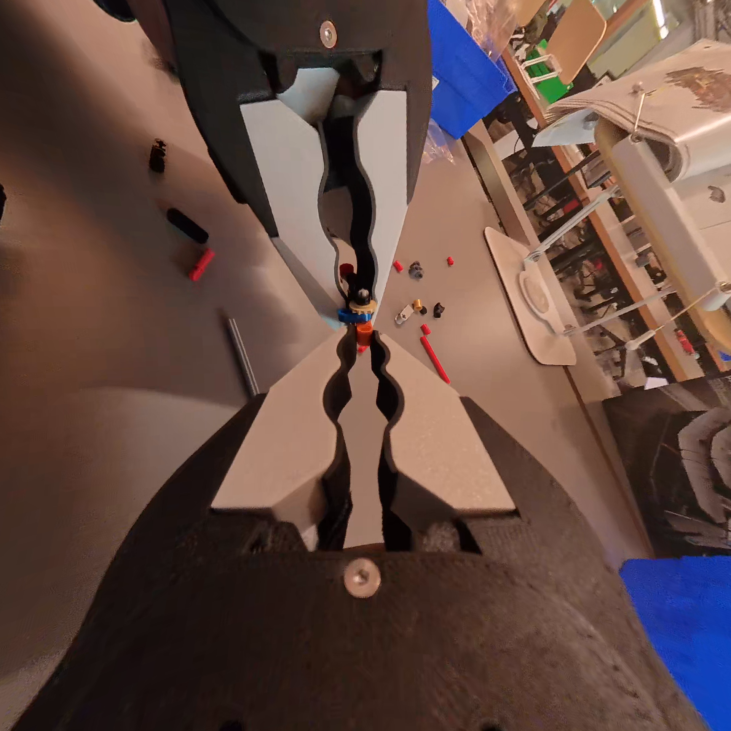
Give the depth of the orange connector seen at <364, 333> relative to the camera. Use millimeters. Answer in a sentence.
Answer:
The depth is 141 millimetres.
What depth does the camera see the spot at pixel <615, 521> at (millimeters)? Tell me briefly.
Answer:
Approximately 382 millimetres.
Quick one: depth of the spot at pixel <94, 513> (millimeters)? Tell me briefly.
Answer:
Roughly 116 millimetres.
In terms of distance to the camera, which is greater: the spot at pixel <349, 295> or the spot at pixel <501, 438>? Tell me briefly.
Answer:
Looks like the spot at pixel <349, 295>.
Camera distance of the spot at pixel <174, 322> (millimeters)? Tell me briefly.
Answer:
Estimated at 158 millimetres.
